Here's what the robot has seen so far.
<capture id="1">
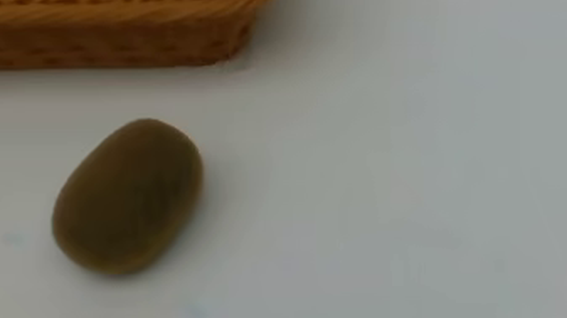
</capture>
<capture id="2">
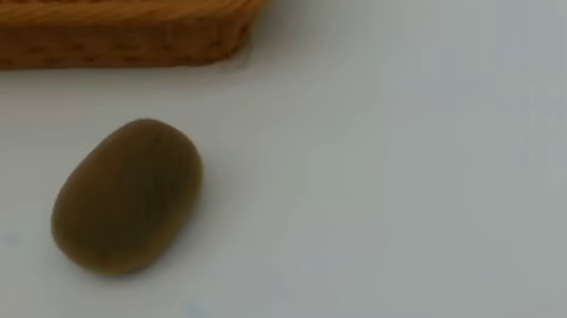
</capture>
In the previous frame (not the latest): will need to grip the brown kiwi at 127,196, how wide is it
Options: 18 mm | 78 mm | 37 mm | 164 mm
78 mm
